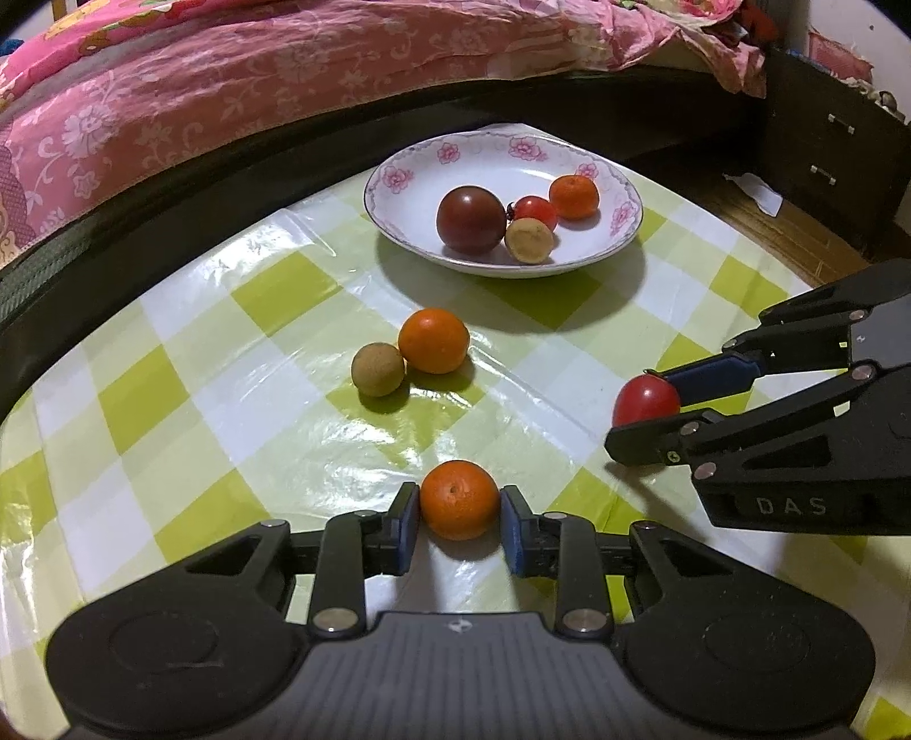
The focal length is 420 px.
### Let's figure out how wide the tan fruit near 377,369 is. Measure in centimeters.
About 2.5 cm, judging by the image.

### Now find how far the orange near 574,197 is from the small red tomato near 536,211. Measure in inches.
Approximately 1.4 in.

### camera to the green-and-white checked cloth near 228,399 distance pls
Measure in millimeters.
I'd estimate 199 mm.

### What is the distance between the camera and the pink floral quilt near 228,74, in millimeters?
The depth is 200 mm.

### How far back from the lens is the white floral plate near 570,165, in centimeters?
Looks like 29.1 cm.

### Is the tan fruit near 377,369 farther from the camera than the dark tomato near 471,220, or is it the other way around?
The dark tomato is the farther one.

